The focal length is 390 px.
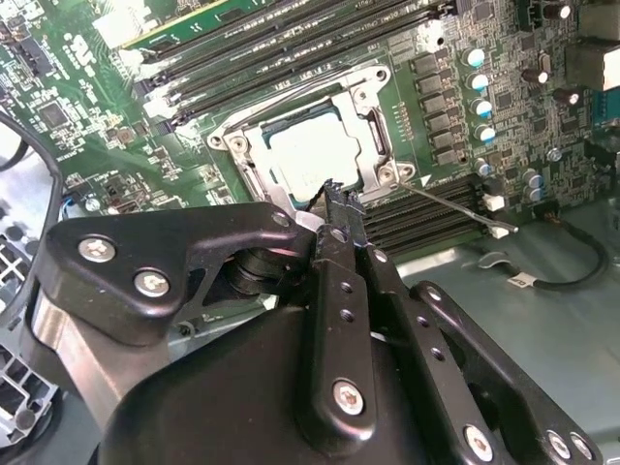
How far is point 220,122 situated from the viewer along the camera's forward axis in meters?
0.20

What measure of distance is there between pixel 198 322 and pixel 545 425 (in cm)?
23.7

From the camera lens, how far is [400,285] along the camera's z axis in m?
0.11

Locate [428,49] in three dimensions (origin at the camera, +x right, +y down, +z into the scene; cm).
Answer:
(6.0, -9.0, 18.9)

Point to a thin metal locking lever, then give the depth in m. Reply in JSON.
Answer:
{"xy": [455, 205], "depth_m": 0.227}

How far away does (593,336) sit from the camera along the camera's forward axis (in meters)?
0.17

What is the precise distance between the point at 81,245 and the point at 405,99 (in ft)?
0.58

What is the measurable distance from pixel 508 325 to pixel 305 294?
0.14 m

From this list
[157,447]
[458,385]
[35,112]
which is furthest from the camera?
[35,112]

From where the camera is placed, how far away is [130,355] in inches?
2.64

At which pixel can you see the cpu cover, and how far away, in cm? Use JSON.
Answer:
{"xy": [373, 110], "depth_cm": 20.2}

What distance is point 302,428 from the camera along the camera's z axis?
0.198 ft

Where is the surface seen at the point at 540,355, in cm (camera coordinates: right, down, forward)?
(10.6, 5.7, 17.3)

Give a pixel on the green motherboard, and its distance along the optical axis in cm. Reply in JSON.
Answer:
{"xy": [88, 87], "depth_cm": 19.5}

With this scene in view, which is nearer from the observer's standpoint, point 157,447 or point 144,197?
point 157,447

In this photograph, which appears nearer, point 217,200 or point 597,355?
point 597,355

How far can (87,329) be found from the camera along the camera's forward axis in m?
0.07

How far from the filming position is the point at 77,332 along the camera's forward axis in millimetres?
66

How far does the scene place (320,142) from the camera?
0.20 m

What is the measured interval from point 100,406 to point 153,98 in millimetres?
156
